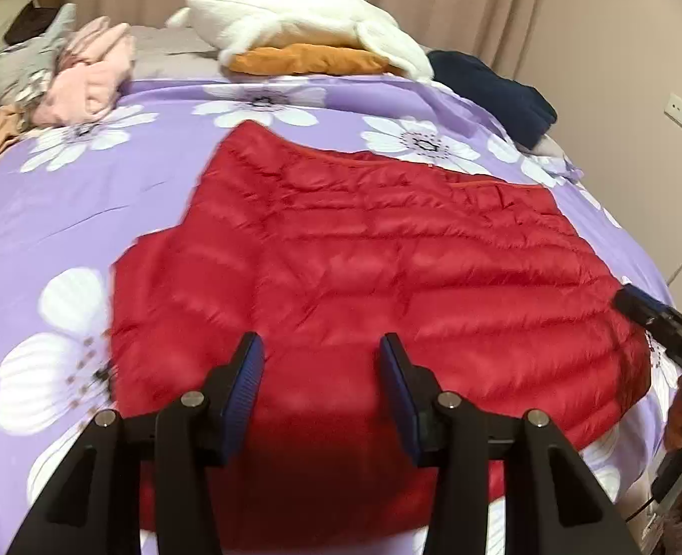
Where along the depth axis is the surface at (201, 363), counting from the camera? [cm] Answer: That's 10.4 cm.
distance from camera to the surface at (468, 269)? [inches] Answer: Around 6.5 in.
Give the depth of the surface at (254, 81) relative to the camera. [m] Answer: Its depth is about 0.459 m.
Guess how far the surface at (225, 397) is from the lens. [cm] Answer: Roughly 7.9 cm.
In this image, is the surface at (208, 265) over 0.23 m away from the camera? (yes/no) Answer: No.
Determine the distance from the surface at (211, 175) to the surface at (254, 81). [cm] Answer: Just about 40.5 cm.
